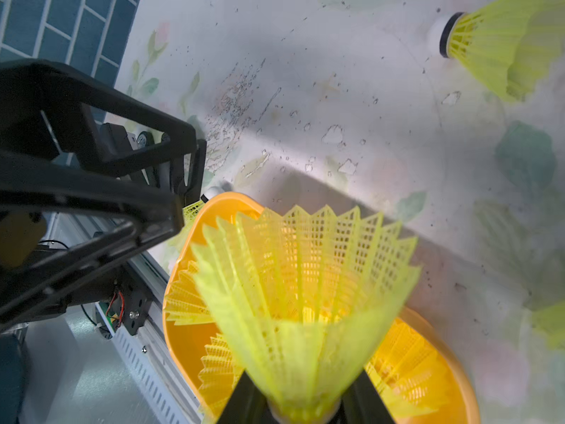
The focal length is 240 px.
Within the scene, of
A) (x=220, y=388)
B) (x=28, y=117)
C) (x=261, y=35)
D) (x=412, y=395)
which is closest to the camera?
(x=28, y=117)

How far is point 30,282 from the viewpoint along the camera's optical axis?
7.4 cm

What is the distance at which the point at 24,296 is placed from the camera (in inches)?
2.89

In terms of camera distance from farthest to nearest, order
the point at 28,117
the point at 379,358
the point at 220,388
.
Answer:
1. the point at 220,388
2. the point at 379,358
3. the point at 28,117

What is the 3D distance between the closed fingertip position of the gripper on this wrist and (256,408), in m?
0.033

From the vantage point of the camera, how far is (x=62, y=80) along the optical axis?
12.0 cm

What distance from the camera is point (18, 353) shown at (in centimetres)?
61.1

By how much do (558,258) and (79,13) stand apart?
2.482 feet

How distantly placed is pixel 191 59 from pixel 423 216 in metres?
0.377

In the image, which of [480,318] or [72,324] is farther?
[72,324]

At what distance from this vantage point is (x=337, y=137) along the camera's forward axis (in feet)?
0.767

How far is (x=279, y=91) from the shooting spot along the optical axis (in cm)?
27.7

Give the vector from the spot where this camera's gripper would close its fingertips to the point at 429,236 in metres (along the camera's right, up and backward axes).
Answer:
(0.112, 0.035, -0.090)

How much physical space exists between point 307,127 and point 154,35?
1.190 feet

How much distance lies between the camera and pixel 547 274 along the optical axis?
14.5 cm

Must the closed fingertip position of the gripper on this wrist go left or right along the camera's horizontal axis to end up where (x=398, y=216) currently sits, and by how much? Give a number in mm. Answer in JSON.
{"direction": "right", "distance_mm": 92}

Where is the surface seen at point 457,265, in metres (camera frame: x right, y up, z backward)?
(0.133, -0.038, -0.171)

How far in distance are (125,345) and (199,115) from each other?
0.356 meters

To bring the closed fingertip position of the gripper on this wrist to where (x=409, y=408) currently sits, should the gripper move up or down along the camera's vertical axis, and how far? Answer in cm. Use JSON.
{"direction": "down", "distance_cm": 7.0}

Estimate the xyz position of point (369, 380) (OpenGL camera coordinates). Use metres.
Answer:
(0.027, -0.048, -0.070)

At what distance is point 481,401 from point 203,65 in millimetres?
452

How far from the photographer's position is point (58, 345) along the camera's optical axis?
52.4 cm

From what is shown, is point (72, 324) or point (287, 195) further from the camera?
point (72, 324)

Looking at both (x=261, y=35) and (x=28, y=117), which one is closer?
(x=28, y=117)

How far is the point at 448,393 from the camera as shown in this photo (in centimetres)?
12.6

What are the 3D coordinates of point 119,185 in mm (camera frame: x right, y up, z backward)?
(-49, 7, -75)

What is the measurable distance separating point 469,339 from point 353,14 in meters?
0.287
